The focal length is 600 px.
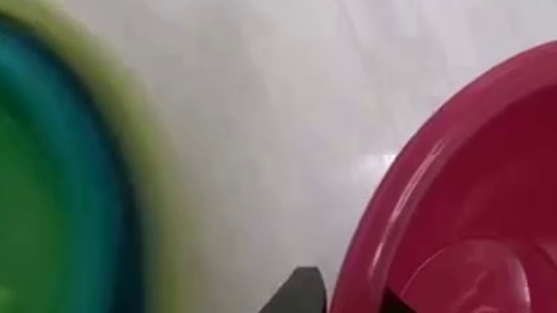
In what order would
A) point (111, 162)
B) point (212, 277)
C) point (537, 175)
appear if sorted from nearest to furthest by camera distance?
point (537, 175), point (111, 162), point (212, 277)

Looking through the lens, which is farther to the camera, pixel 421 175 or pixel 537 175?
pixel 537 175

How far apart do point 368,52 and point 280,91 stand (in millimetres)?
38

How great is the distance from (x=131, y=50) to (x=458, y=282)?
0.575 ft

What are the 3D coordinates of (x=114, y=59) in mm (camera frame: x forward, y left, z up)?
(250, 68, 40)

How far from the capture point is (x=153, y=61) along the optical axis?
24.8cm

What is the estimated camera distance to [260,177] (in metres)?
0.228

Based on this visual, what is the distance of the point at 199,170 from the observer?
0.232 metres

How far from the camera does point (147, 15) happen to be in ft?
0.835

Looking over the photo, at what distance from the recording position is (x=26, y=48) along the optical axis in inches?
6.26

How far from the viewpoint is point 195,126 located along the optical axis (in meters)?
0.238

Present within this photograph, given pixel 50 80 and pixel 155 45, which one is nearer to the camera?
pixel 50 80

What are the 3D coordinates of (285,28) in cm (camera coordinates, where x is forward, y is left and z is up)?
(24.7, -0.3, 5.2)

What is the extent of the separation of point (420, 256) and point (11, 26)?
123 mm

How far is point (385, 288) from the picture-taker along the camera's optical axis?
0.270 feet

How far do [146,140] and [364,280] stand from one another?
171 mm

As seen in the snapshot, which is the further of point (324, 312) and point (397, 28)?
point (397, 28)

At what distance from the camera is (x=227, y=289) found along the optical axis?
0.217 metres

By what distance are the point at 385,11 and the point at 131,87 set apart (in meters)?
0.107

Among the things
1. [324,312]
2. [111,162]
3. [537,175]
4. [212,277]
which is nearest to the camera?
[324,312]

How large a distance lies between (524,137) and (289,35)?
145 millimetres

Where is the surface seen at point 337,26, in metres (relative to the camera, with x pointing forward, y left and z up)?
(0.245, -0.024, 0.052)

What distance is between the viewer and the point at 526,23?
0.237 m
